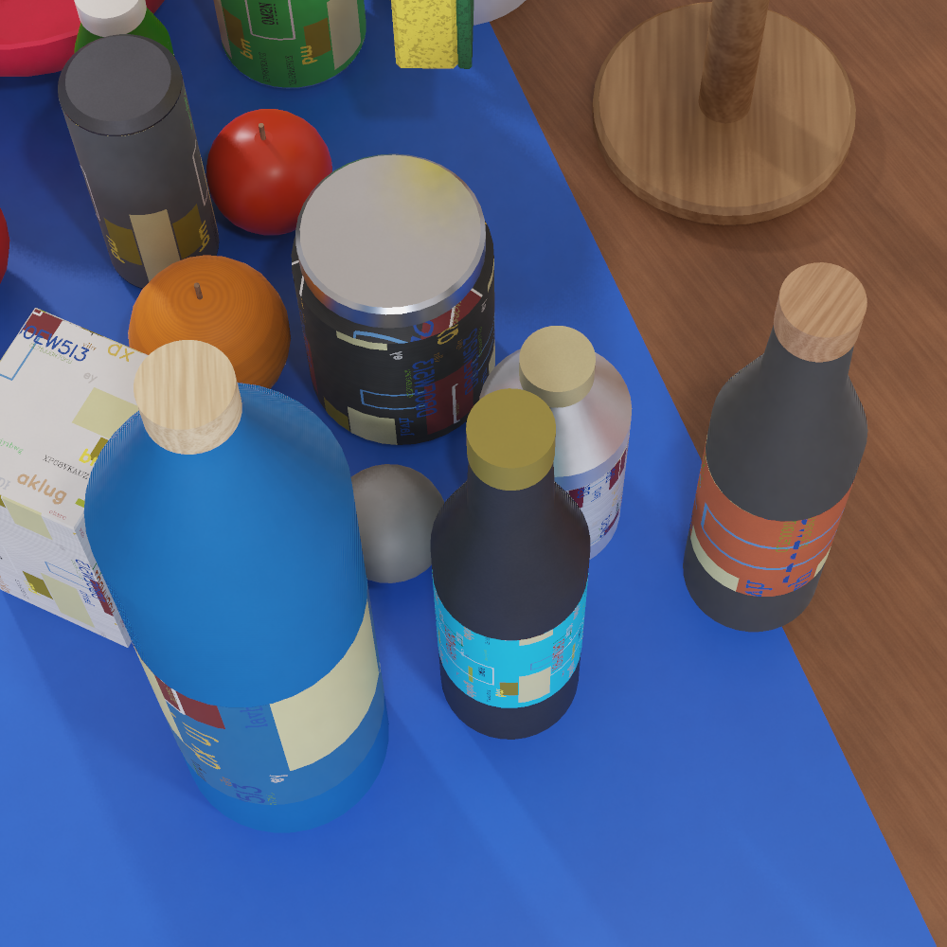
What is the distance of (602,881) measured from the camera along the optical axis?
84.3cm

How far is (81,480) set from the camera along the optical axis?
2.590ft

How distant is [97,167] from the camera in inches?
34.71

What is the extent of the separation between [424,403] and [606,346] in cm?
10.7

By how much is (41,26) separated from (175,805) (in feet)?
1.380

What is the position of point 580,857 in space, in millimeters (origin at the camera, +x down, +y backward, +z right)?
(160, -848, 45)

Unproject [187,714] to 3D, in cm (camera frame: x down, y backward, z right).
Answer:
(8.8, -73.9, -10.4)

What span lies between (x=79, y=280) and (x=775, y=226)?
0.337 metres

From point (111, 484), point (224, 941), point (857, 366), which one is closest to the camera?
point (111, 484)

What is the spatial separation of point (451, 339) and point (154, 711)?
20.6 cm

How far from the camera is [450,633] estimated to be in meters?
0.791

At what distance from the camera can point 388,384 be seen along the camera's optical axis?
876mm

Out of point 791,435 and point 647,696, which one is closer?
point 791,435

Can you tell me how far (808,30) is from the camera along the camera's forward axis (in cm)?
102.1

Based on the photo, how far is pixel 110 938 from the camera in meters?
0.836

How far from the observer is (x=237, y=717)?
724 mm

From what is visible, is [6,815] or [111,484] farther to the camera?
[6,815]

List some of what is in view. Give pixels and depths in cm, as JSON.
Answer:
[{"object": "bottle", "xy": [243, 589], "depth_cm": 63.9}, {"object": "can", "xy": [138, 153], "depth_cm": 86.9}]
